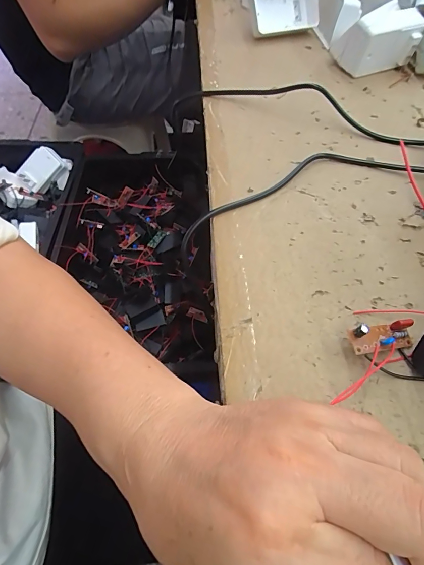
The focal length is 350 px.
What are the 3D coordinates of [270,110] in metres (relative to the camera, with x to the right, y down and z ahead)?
(0.065, -0.185, 0.379)

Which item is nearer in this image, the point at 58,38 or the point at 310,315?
the point at 310,315

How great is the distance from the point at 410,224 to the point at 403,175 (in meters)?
0.063

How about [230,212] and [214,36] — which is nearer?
[230,212]

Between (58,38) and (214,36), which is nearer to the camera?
(214,36)

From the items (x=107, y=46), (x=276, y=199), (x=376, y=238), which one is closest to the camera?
(x=376, y=238)

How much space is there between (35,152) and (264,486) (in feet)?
2.711

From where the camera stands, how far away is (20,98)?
190.2cm

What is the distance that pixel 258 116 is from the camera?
0.371 m

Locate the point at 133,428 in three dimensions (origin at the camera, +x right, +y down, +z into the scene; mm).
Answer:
(-33, 64, 151)

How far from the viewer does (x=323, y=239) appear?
0.876 ft

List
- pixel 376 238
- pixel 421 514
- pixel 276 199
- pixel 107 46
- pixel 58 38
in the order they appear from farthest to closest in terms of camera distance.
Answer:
pixel 107 46, pixel 58 38, pixel 276 199, pixel 376 238, pixel 421 514

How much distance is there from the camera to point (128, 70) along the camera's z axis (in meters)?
0.804

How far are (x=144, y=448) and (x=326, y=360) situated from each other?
120mm

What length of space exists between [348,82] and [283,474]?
1.481ft

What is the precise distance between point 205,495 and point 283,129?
0.340 meters

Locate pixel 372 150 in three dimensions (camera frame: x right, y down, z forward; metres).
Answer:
(0.156, -0.127, 0.329)

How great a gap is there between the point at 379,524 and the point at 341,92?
0.418 m

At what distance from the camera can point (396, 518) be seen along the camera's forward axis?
9.5 centimetres

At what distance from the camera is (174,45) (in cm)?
78.5

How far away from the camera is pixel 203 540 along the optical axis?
0.347 feet

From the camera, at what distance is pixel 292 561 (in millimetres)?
93

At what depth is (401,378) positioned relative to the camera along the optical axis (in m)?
0.198
